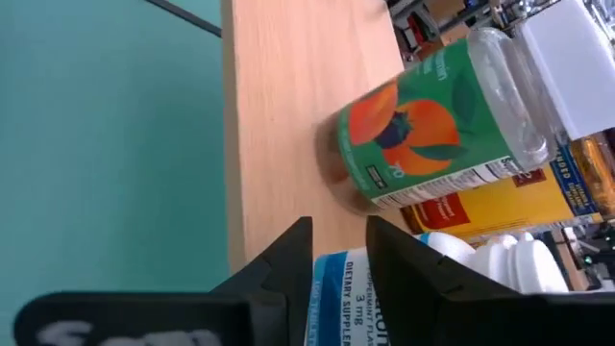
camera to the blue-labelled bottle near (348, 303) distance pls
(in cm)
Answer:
10 centimetres
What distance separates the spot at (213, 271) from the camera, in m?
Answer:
0.26 metres
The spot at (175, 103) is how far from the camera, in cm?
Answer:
28 centimetres
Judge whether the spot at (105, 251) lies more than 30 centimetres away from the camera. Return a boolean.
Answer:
false
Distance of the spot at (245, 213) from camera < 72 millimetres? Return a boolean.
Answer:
false
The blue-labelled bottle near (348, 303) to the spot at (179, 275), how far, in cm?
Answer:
18 centimetres
